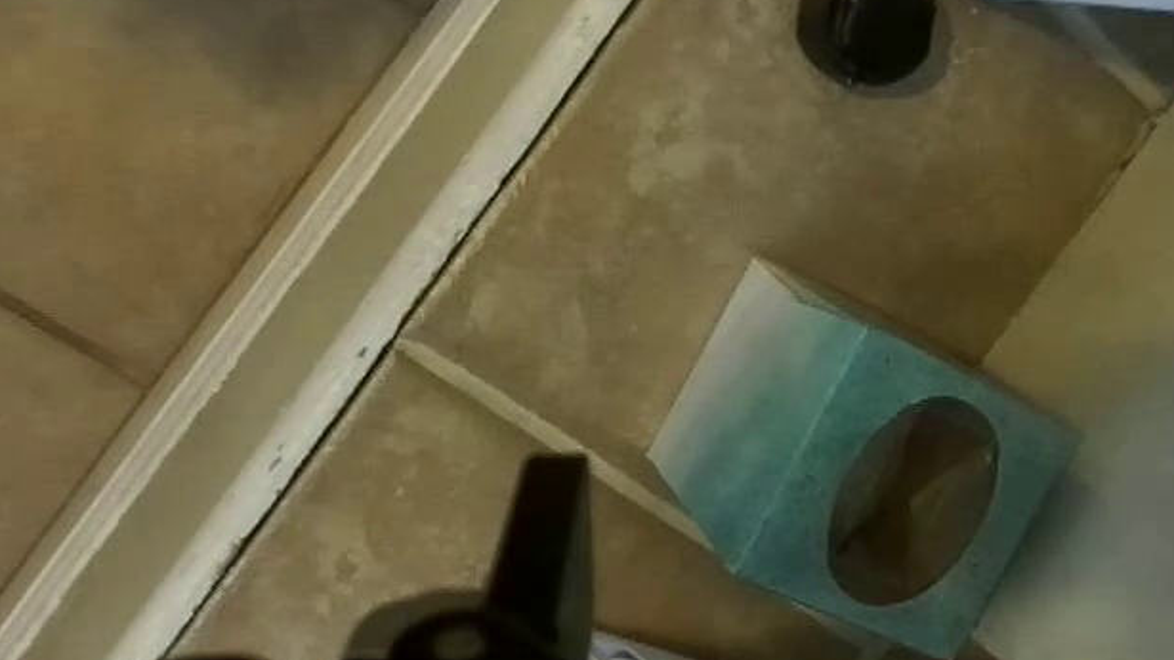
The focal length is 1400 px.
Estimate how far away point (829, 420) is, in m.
0.54
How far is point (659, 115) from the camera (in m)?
0.61
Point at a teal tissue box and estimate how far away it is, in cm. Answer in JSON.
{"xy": [856, 462], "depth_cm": 54.4}
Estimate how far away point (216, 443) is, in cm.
69.9
